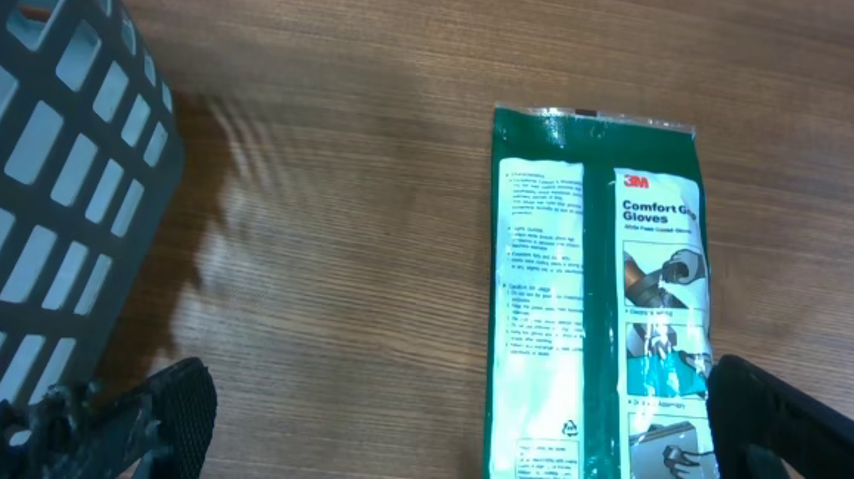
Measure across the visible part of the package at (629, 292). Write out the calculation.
Real size: about 12.5 cm
Edges: (491, 292), (708, 292)
Size in pixels = 708 - 491 = 217 px
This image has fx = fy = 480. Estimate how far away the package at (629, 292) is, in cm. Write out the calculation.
Depth = focal length * real size / size in pixels = 480 * 12.5 / 217 = 27.6 cm
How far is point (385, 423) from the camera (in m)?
0.249
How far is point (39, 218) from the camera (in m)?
0.163
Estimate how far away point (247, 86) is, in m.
0.304
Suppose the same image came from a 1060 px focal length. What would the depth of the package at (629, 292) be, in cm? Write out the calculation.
Depth = focal length * real size / size in pixels = 1060 * 12.5 / 217 = 61.1 cm
